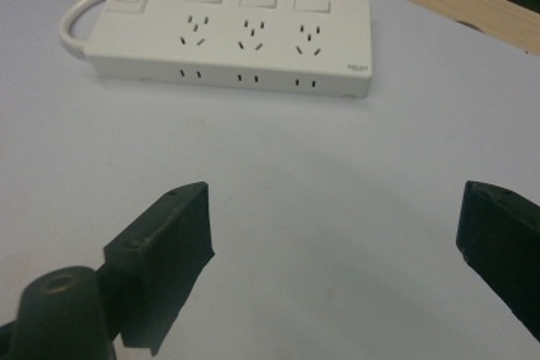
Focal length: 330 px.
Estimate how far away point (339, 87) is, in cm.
24.9
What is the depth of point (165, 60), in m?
0.238
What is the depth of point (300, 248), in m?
0.206
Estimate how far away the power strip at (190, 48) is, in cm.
24.5
